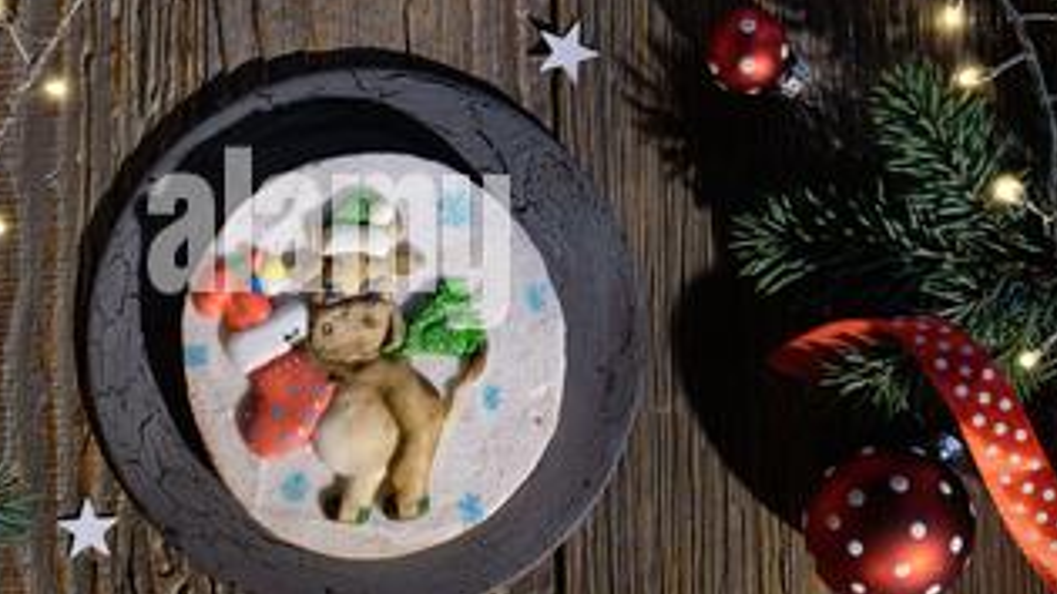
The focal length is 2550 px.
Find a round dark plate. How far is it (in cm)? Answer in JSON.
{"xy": [283, 145], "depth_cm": 93.6}
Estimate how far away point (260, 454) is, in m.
0.922
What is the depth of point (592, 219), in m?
0.941
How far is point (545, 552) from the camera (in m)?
0.937
